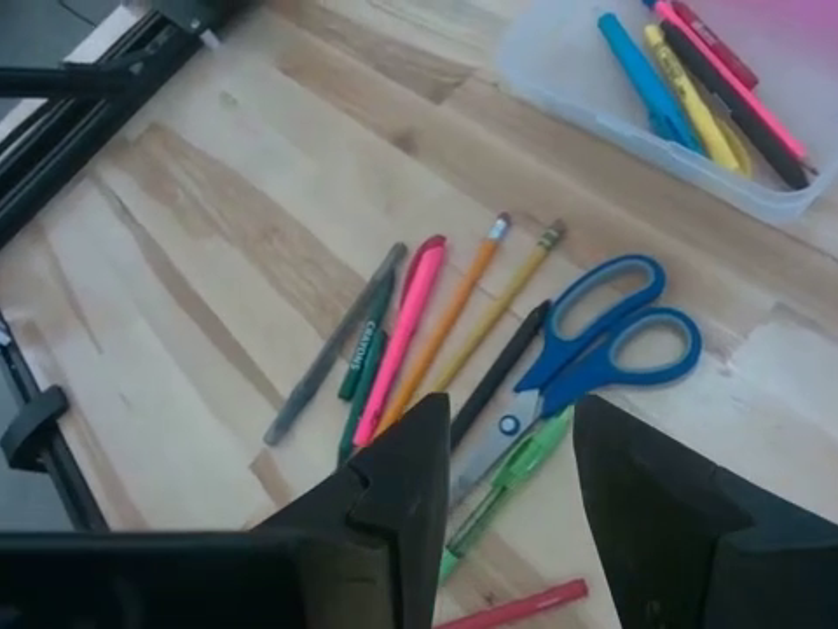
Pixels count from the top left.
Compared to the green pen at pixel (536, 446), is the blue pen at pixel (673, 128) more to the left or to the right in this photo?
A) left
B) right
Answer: B) right
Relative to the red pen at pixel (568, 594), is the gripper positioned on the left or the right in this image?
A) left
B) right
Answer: A) left
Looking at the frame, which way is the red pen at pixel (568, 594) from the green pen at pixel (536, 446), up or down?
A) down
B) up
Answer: A) down
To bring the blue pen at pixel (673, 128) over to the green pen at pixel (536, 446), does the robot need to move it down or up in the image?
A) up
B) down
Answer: B) down
